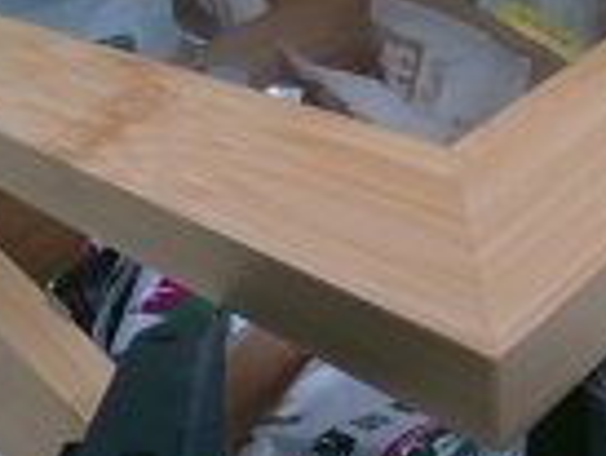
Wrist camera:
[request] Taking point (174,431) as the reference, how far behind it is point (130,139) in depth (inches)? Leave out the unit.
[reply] 1.7
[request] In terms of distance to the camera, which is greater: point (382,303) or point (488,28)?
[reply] point (488,28)
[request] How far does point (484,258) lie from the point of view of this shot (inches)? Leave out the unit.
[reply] 3.4
